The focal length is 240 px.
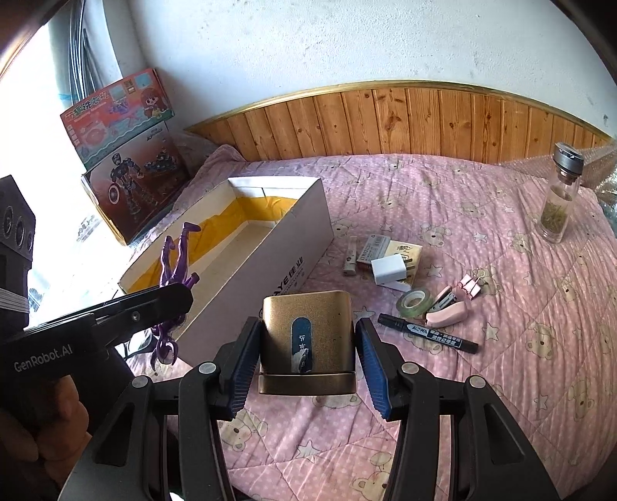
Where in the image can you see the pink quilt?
(501, 384)

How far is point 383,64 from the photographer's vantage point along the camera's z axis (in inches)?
17.34

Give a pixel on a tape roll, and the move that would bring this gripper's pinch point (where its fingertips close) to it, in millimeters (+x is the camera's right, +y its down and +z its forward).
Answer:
[415,303], offset (137, 18, 150)

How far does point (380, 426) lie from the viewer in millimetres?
195

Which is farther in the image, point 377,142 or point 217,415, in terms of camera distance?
point 377,142

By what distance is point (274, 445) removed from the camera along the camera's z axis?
0.666 ft

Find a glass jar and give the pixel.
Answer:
(558, 192)

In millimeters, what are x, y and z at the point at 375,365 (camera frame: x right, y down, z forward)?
(26, 40, 82)

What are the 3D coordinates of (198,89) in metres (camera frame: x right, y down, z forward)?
(-0.433, -0.683, 0.681)

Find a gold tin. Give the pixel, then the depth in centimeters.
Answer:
(306, 333), 10.8 centimeters

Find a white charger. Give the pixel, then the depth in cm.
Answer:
[387,271], 29.0 cm

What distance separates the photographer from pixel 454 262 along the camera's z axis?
0.317 m

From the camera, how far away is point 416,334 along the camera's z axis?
0.836 feet

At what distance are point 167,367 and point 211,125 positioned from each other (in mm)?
890

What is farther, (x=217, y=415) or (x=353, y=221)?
(x=353, y=221)

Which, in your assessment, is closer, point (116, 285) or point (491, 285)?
point (491, 285)

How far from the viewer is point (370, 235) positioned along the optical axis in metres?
0.407

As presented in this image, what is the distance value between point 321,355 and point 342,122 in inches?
27.48

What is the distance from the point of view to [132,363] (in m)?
0.316

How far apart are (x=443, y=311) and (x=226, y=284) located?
0.816 feet

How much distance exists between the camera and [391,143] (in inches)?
23.85

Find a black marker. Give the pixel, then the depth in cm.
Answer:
[427,333], 24.6 cm

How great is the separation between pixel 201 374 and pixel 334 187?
54.9 cm
